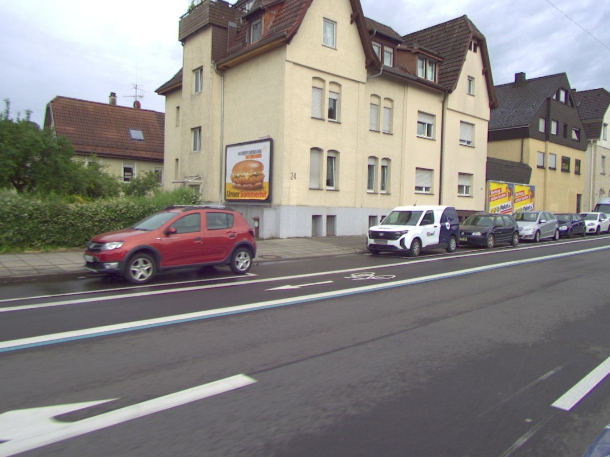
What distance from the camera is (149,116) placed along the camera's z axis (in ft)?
123

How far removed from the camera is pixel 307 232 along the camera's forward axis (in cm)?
2008

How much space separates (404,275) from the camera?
10.8 metres

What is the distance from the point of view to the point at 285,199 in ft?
62.9

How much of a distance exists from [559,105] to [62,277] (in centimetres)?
4113

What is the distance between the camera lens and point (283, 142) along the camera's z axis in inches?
746

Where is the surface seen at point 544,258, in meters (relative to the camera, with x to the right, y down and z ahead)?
(7.76, 0.91, 15.21)

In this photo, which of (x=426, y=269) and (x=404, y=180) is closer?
(x=426, y=269)

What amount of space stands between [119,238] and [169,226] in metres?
1.16

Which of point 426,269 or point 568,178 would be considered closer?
point 426,269

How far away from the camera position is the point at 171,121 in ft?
88.7

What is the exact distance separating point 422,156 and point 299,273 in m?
17.4

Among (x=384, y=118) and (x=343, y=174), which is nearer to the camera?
(x=343, y=174)

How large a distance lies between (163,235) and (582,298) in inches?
316

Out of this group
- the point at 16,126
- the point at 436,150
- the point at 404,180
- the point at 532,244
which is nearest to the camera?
the point at 16,126

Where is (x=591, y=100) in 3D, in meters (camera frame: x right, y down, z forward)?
(30.13, -13.06, 49.02)

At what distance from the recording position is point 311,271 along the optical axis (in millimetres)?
11386

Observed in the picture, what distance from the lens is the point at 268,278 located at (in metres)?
10.0

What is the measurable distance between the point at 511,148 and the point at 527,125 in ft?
7.06

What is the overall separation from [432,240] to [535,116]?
26232 millimetres

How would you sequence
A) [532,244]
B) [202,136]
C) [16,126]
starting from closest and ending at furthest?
[16,126], [532,244], [202,136]

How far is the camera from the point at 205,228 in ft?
32.7

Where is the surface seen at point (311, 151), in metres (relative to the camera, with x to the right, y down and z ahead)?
(0.25, -3.42, 20.17)
